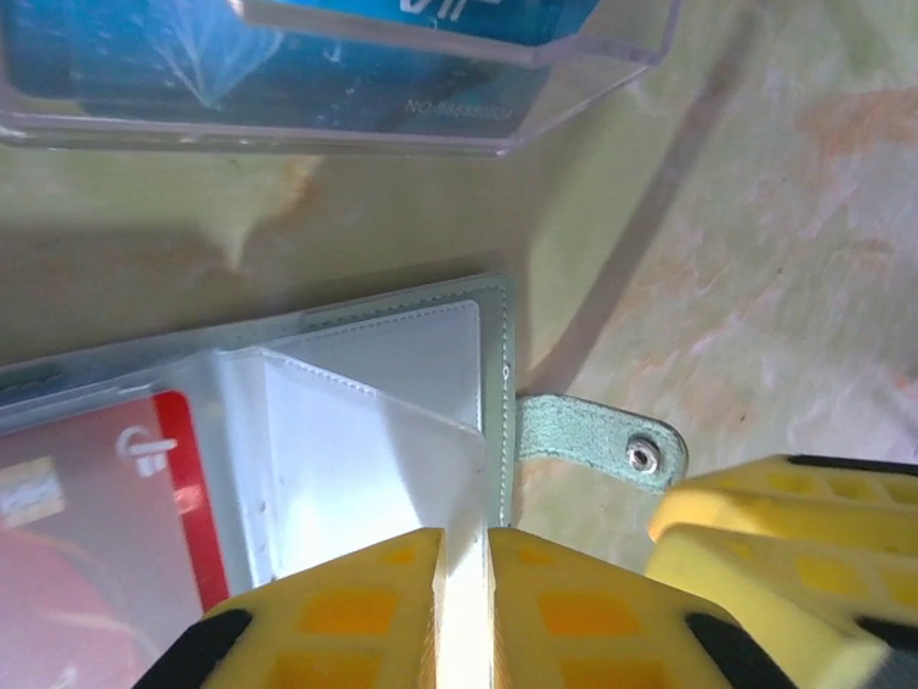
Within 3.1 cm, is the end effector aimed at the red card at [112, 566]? no
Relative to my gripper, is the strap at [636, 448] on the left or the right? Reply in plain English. right
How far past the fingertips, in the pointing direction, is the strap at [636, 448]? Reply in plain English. Approximately 5.4 cm.
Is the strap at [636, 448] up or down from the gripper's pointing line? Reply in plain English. Shift down.
